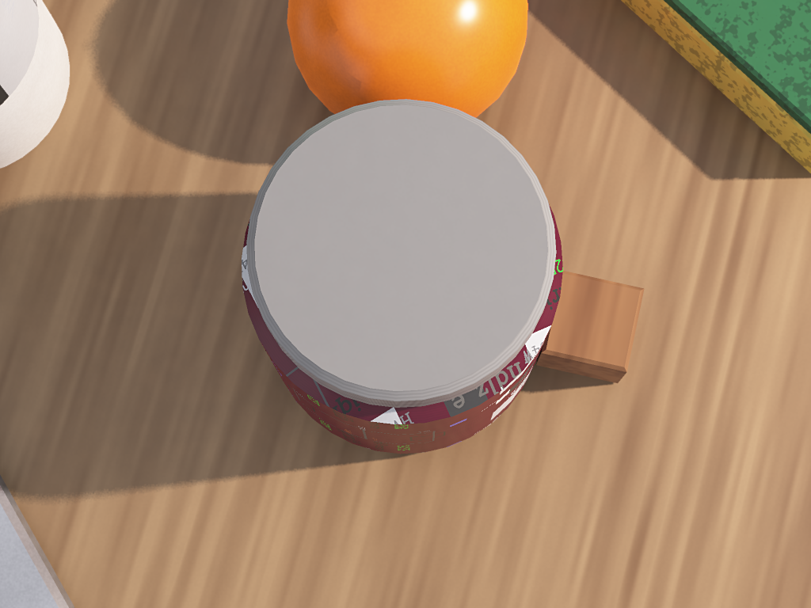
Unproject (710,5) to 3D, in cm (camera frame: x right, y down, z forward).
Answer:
(8.3, -8.2, 45.2)

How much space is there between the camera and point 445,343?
36.9cm

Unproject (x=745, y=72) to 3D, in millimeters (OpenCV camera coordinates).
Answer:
(93, -63, 452)

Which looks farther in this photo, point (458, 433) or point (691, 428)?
point (691, 428)

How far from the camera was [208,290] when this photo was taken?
0.469m

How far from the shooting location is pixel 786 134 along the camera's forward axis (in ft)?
1.520

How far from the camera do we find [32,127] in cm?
46.5

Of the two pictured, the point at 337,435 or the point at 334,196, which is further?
the point at 337,435

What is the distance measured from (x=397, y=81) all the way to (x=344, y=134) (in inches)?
2.11

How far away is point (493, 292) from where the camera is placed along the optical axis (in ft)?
1.216

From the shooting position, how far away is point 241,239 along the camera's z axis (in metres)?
0.471

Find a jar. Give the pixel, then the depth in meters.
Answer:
[402, 274], 0.372 meters

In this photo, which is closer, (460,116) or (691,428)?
(460,116)

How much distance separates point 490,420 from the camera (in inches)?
17.49

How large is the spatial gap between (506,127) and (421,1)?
66 millimetres

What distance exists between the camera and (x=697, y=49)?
466 millimetres

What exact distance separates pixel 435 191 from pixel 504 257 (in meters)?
0.022

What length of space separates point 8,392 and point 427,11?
0.159 meters
